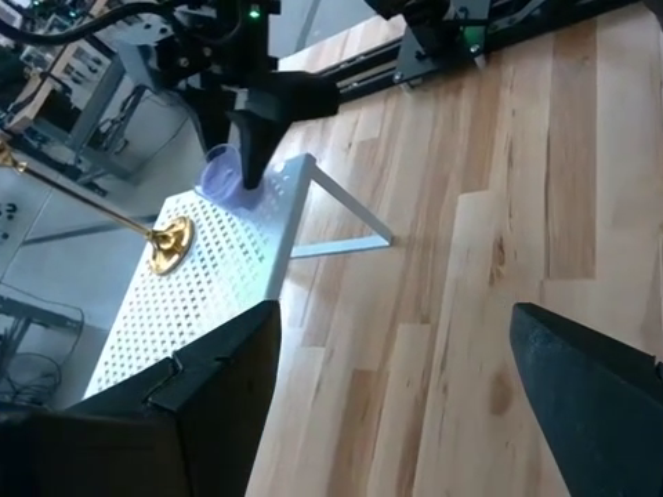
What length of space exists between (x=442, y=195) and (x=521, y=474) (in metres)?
0.28

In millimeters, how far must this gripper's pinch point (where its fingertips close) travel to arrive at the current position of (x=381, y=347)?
349

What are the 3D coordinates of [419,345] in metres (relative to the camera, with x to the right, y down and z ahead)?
(0.084, 0.093, 0.421)

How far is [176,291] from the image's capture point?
1.427ft

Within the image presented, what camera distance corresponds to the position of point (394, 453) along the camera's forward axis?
38.7 centimetres

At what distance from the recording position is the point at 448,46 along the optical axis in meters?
0.56

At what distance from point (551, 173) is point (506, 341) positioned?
170 millimetres

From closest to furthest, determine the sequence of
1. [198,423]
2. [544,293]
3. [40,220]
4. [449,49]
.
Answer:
[198,423] → [544,293] → [449,49] → [40,220]

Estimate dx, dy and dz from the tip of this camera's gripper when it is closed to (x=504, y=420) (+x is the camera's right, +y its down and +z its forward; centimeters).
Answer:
(12.0, 11.5, 23.3)

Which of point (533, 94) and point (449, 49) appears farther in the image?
point (449, 49)

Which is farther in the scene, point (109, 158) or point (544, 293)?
point (109, 158)

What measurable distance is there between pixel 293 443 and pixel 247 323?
0.41 metres

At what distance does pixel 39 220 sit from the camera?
15.788 ft

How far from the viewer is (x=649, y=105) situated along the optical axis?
383 mm

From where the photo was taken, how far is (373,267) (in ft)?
1.65

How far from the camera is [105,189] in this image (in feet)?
13.09

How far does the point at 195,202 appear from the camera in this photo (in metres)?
0.50

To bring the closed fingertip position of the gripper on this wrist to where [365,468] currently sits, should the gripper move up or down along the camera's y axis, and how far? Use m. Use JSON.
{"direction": "down", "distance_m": 0.178}

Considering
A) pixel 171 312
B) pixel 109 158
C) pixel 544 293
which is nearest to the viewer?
pixel 544 293

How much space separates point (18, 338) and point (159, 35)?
3.43 meters

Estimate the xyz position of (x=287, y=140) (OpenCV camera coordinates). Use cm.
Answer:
(-7.1, -18.0, 74.8)

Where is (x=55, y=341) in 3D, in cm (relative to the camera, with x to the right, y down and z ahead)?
(-191.5, 65.0, 319.2)

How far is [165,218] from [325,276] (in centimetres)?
19.7

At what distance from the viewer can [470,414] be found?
0.36m

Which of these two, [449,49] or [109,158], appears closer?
[449,49]

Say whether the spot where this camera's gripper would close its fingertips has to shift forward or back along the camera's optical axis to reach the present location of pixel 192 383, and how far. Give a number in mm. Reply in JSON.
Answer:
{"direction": "back", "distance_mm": 41}

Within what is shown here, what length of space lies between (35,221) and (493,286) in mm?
5597
